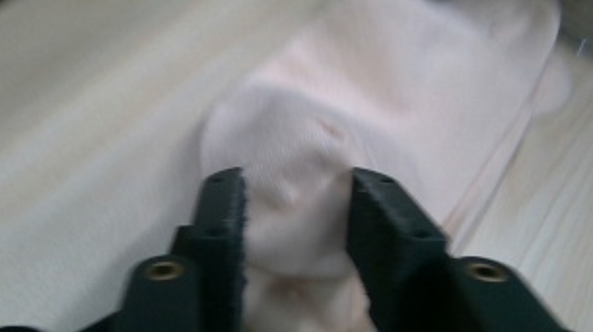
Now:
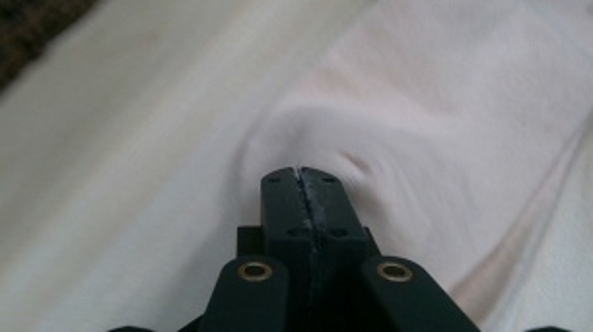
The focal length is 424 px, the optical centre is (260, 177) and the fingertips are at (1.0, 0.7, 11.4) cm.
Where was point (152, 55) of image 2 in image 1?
[140, 4]
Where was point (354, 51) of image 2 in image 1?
[315, 44]
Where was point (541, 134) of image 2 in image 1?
[476, 136]
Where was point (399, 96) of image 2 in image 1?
[355, 89]
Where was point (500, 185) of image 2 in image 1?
[444, 172]
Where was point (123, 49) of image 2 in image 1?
out of view
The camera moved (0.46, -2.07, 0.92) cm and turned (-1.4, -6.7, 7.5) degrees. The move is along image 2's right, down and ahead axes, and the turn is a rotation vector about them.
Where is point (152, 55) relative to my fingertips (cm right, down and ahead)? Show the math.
Same point in image 1: (140, 4)
Lens distortion: small
With the camera's turn undone = (140, 4) rotated by (1.4, 6.7, -7.5) degrees = (169, 11)
Disparity in y = 11 − 55 = -44 px
Pixels from centre = 11 − 177 = -166 px
Depth = (focal length × move down − pixels from centre × move ahead) / disparity = (424 × (-2.07) − (-166) × 0.92) / (-44) = (-877.68 − (-152.72)) / (-44) = -724.96 / (-44) = 16.5 cm
Right of the camera = (x − centre x) × depth / focal length = (152 − 260) × 16.5 / 424 = -4.2 cm
Down from the camera = (y − centre y) × depth / focal length = (55 − 177) × 16.5 / 424 = -4.7 cm
From the fingertips = (right, down, depth) − fingertips = (-4.2, -4.7, 16.5) − (1.0, 0.7, 11.4) = (-5.2, -5.4, 5.1) cm
Between the fingers? no
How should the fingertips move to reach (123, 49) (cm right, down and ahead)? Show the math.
Same point in image 1: out of view, so can't triangulate
Depth ≈ 16.6 cm
Right of the camera = (x − centre x) × depth / focal length = (123 − 260) × 16.6 / 424 = -5.4 cm
Down from the camera = (y − centre y) × depth / focal length = (49 − 177) × 16.6 / 424 = -5.0 cm
From the fingertips = (right, down, depth) − fingertips = (-5.4, -5.0, 16.6) − (1.0, 0.7, 11.4) = (-6.4, -5.7, 5.2) cm
Between the fingers? no
